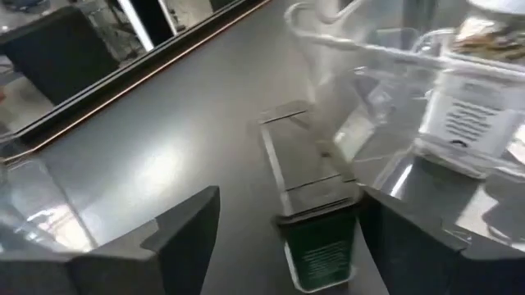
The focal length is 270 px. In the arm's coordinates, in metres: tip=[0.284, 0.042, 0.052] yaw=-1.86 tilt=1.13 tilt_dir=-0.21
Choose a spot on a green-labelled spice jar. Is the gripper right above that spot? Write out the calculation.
Green-labelled spice jar: pixel (319, 242)
Spot straight below the gripper: (289, 196)
Offset right in the picture: about 0.010 m
Offset up in the picture: about -0.019 m
Picture right, in the arm's axes = (cos(yaw), sin(yaw)) = (cos(-1.86), sin(-1.86)) = (-0.285, -0.958)
Picture up, in the arm's axes = (-sin(yaw), cos(yaw)) = (0.958, -0.285)
Move = offset right * picture right + offset up * picture up = 0.010 * (-0.285, -0.958) + (-0.019) * (0.958, -0.285) = (-0.021, -0.004) m
New position = tip + move = (0.284, 0.042) + (-0.021, -0.004) = (0.263, 0.038) m
Length of the move = sqrt((-0.021)^2 + (-0.004)^2) = 0.021 m
Lined up (within 0.02 m)? 0.021 >= 0.02, so no
